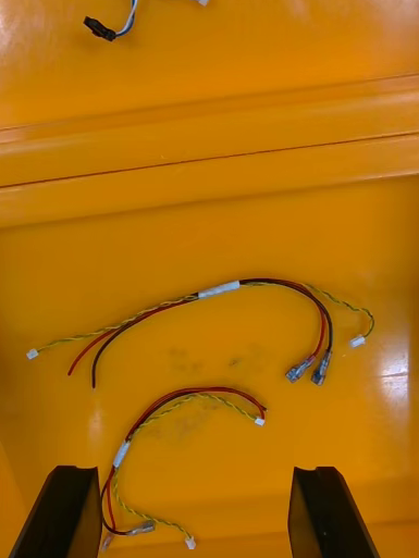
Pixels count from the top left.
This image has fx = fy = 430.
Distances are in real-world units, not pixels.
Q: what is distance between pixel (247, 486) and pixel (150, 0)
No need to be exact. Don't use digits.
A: twelve inches
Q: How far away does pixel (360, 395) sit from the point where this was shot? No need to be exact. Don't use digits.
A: eleven inches
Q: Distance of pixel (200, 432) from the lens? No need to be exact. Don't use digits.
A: eleven inches
